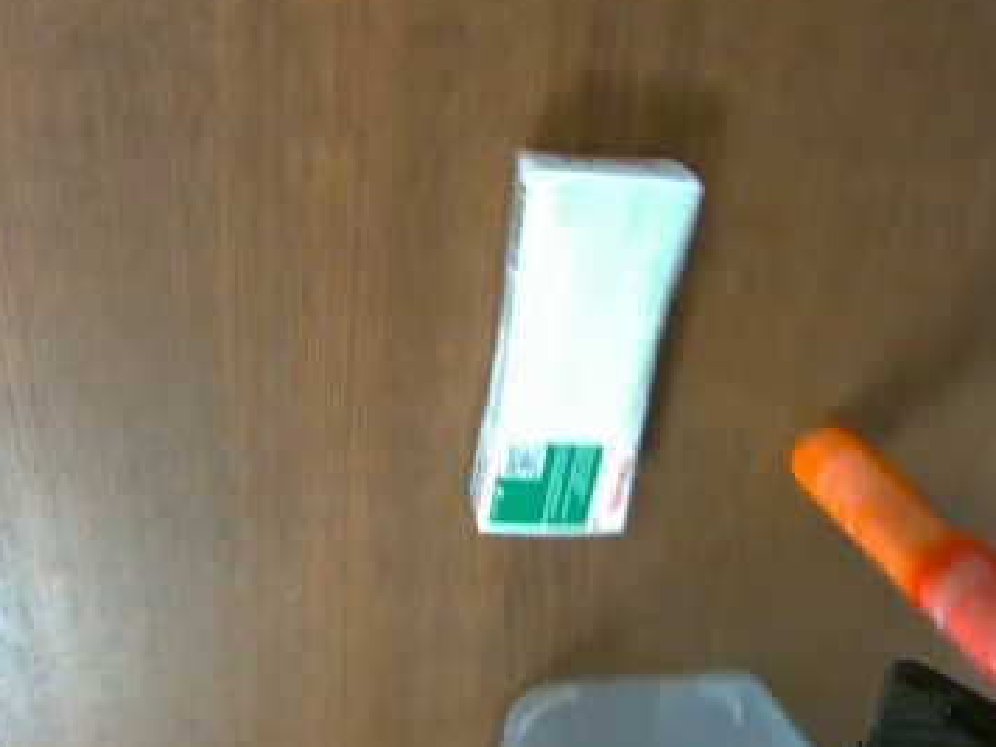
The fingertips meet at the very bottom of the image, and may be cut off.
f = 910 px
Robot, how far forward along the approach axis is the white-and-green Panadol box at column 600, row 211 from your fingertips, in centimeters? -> 18.4 cm.
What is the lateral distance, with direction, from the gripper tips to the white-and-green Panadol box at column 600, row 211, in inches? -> Approximately 1.8 in right.
